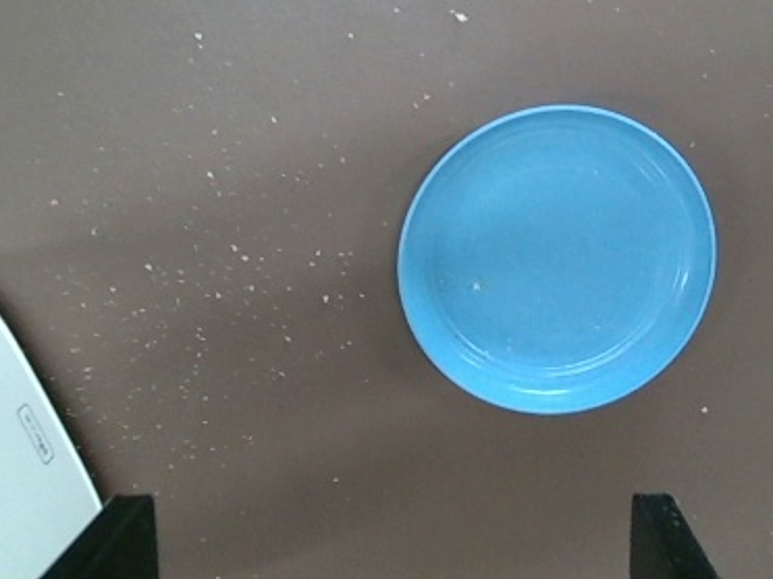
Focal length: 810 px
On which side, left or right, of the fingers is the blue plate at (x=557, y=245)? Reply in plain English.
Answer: From the hand's current position, the blue plate at (x=557, y=245) is to the right.
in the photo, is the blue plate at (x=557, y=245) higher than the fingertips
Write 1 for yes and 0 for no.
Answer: 1.
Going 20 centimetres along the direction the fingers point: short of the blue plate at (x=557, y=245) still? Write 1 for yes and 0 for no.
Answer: 1
